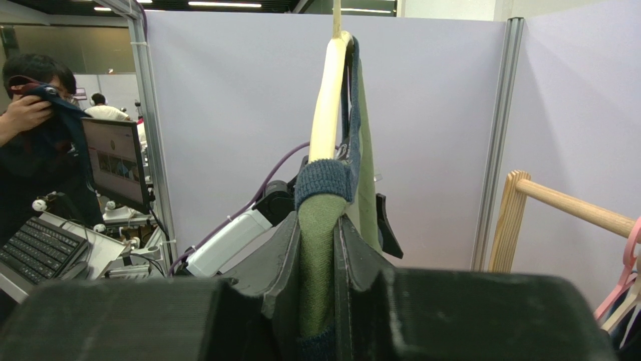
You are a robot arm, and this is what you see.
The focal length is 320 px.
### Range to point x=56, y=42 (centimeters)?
359.0 centimeters.

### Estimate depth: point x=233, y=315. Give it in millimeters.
42 millimeters.

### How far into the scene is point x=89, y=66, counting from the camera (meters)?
3.713 meters.

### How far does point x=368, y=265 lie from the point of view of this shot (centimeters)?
8.2 centimeters.

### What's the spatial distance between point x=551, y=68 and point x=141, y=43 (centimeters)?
103.8 centimeters.

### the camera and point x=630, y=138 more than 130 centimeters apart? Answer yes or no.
No.

